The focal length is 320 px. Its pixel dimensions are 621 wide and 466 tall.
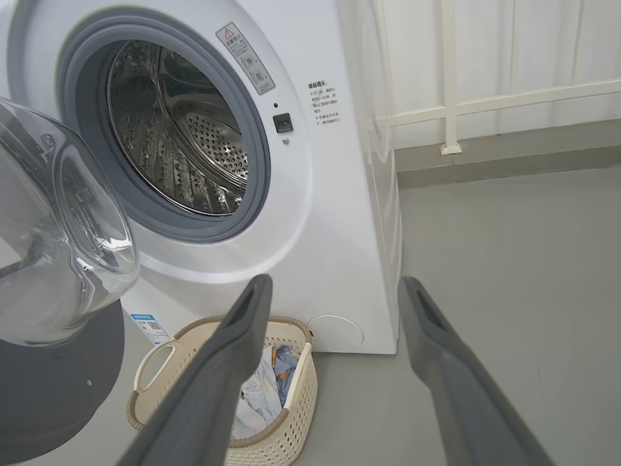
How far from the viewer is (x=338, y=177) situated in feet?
1.298

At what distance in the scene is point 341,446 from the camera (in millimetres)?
477

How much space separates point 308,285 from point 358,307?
0.290 ft

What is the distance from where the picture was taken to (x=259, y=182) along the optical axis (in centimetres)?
44.8

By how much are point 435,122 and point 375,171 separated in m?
0.850

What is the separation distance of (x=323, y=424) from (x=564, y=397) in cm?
36.5

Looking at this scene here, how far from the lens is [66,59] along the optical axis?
41.8cm

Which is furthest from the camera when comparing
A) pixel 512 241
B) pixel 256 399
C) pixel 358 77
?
pixel 512 241

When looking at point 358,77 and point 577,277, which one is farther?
point 577,277

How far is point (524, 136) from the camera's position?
3.601ft

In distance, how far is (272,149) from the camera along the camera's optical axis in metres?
0.418

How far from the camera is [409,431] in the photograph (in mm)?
468

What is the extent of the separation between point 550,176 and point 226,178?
3.260 feet

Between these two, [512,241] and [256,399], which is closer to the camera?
[256,399]

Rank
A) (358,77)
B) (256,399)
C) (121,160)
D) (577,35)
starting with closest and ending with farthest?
(358,77) → (256,399) → (121,160) → (577,35)

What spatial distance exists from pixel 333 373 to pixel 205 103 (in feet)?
2.038

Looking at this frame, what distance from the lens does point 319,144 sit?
0.378m

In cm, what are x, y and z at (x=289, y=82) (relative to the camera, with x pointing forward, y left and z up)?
(36.1, 2.4, 16.9)

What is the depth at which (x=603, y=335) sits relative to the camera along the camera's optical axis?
49.9 cm

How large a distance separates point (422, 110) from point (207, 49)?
0.898 metres

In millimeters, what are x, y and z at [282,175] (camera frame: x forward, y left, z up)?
(437, 38, 77)

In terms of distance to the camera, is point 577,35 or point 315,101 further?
point 577,35

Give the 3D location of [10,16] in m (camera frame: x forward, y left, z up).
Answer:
(0.387, 0.373, 0.270)
